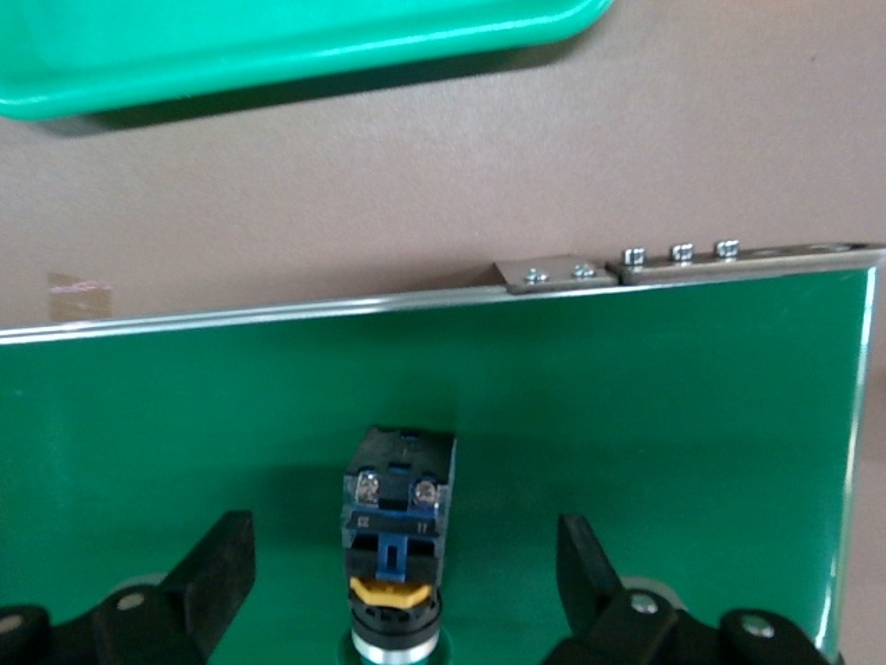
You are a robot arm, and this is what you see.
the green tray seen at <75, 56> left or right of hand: left
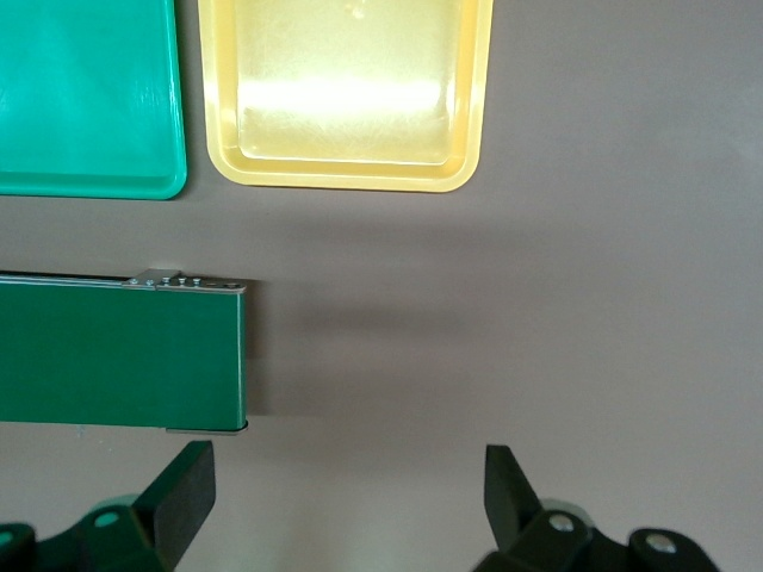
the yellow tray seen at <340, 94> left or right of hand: left
